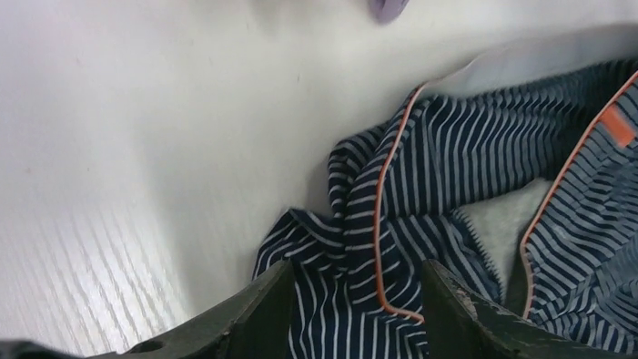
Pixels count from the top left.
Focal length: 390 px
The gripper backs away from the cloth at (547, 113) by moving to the left.
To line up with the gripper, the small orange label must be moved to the left in this image.
